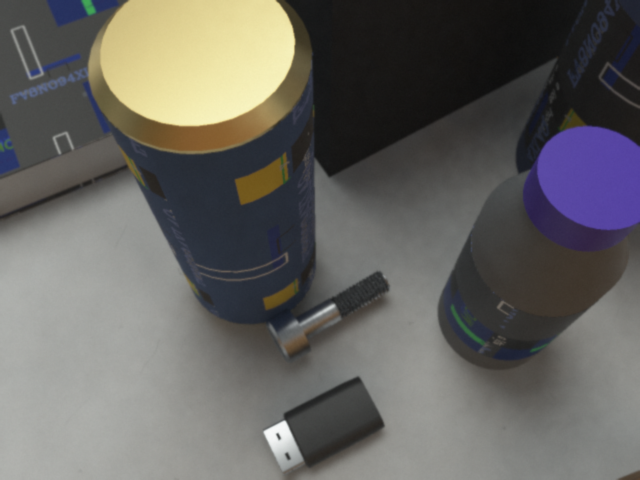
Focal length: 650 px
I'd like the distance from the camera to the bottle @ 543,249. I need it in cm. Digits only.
17.4
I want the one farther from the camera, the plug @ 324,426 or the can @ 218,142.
plug
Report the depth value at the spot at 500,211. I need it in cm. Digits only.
18.6
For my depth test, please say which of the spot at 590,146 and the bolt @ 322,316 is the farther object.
bolt @ 322,316
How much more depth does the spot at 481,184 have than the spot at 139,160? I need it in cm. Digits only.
13.4
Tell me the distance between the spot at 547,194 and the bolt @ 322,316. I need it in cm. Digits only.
11.1
